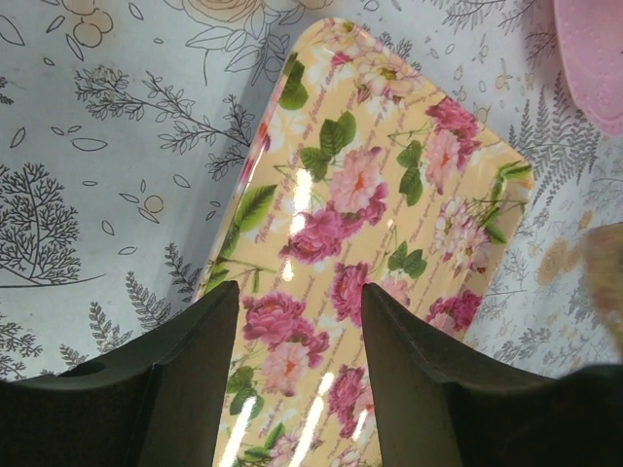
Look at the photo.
How much further away from here is the surface at <489, 37> than the surface at <275, 270>?

3.8 cm

Quick one: depth of the surface at <13, 417>?

4.0 cm

Need to know the nearer one: the surface at <25, 227> or the surface at <275, 389>.

the surface at <25, 227>

Tell me whether the surface at <317, 397> is closer to the camera than the surface at <21, 118>. Reply YES or NO.

NO

Measure the surface at <13, 417> to the surface at <317, 397>, straight line.

22.8 cm

how far is the surface at <21, 118> from the surface at <489, 37> in real life

23.6 cm

how far the surface at <275, 270> from the surface at <275, 389>

7.2 cm

